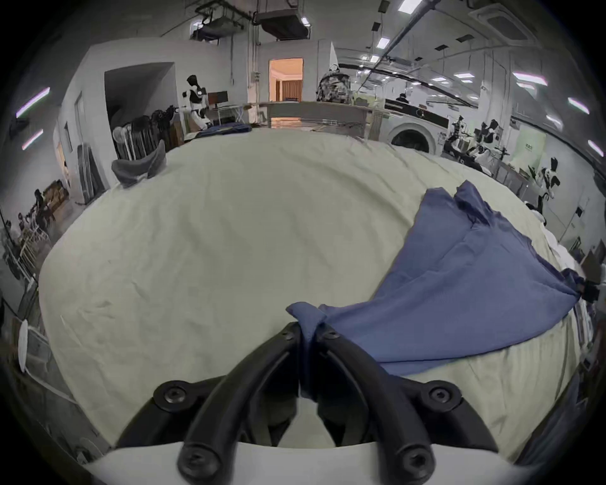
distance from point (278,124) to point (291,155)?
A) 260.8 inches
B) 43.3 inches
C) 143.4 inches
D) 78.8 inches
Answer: B
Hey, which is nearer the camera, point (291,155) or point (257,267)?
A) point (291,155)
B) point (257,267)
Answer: B
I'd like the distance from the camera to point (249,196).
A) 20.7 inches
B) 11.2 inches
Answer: B
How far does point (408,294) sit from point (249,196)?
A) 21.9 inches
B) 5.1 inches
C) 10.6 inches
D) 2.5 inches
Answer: C
